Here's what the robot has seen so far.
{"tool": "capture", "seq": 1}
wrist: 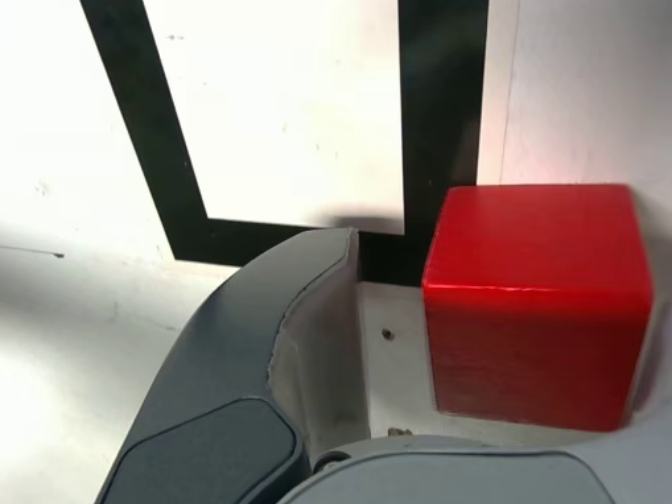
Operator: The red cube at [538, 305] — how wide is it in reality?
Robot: About 0.039 metres, judging by the image.
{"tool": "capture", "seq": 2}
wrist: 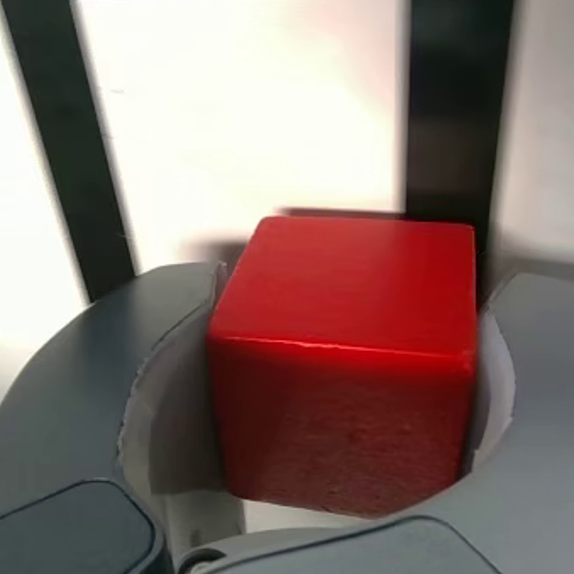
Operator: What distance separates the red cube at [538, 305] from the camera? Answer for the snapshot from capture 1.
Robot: That's 0.093 metres.
